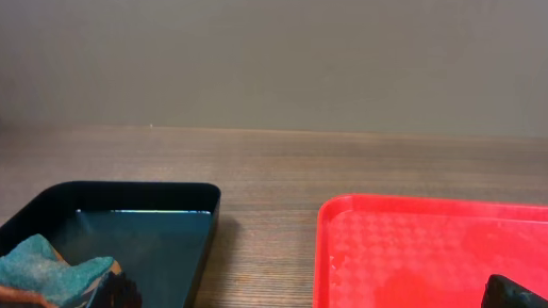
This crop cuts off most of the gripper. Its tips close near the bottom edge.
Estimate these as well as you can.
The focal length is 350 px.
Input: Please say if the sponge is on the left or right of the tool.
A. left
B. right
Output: A
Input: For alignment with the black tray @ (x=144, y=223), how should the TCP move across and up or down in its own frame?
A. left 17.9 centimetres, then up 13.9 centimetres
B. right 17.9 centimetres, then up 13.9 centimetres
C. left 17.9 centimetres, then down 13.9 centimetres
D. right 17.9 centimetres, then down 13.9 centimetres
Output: C
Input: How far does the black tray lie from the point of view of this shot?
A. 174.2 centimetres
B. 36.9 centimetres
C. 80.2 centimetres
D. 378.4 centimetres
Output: B
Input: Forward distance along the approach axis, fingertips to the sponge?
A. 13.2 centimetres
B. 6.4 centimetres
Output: A
